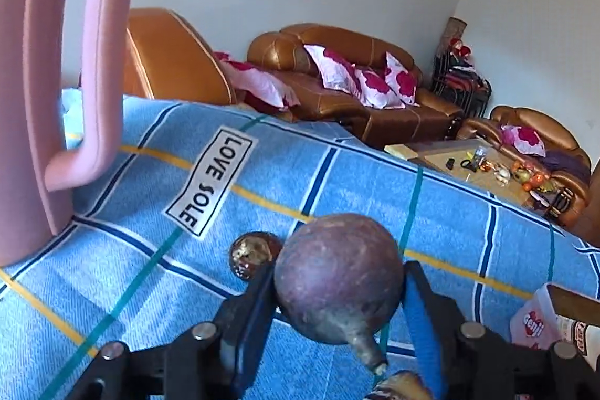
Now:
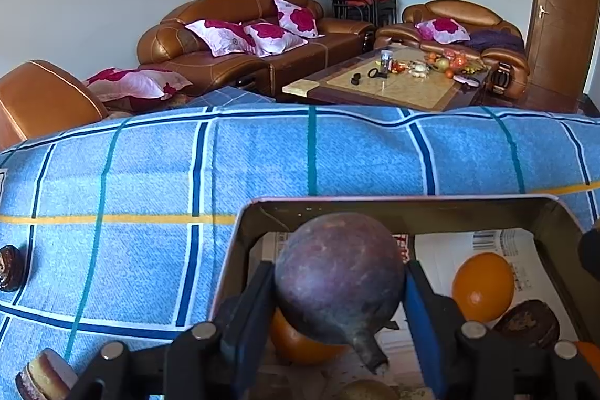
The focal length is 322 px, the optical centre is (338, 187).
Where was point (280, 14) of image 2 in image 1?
[388, 70]
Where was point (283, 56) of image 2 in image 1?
[382, 112]
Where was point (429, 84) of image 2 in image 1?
[508, 191]
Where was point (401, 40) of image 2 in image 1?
[484, 135]
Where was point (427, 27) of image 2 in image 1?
[511, 131]
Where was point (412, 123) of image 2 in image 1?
[591, 254]
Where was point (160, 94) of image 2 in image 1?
[280, 104]
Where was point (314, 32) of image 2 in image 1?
[412, 100]
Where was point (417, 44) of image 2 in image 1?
[497, 145]
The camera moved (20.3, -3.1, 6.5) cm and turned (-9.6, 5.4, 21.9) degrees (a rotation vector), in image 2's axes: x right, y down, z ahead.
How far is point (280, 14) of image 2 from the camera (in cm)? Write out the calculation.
Match in image 1: (388, 70)
Lens distortion: too large to triangulate
Depth by eye ≈ 254.2 cm
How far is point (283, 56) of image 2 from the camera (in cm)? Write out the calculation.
Match in image 1: (382, 112)
Lens distortion: too large to triangulate
Depth by eye ≈ 211.2 cm
